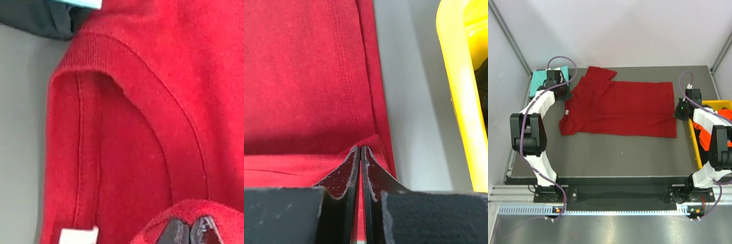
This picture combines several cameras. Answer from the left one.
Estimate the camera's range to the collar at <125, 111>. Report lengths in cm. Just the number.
22.6
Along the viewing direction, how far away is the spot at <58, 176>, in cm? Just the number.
22.4
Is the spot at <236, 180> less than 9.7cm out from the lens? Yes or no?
no
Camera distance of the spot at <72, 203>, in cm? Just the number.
22.6
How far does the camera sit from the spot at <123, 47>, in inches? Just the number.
8.5
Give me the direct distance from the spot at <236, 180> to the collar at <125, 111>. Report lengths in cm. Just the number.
7.0
